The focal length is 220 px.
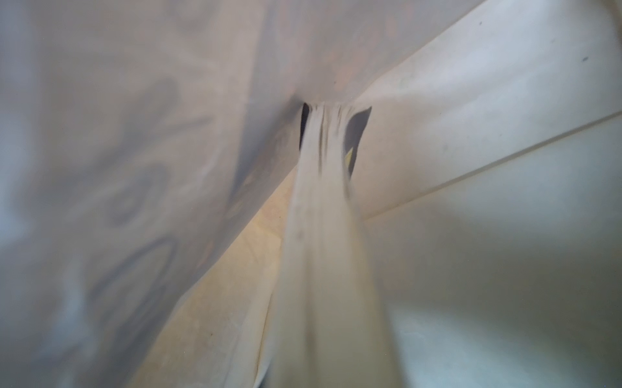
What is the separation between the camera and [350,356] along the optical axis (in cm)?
5.9

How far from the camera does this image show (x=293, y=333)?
6.4 cm

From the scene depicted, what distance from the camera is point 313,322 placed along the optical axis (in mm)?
64
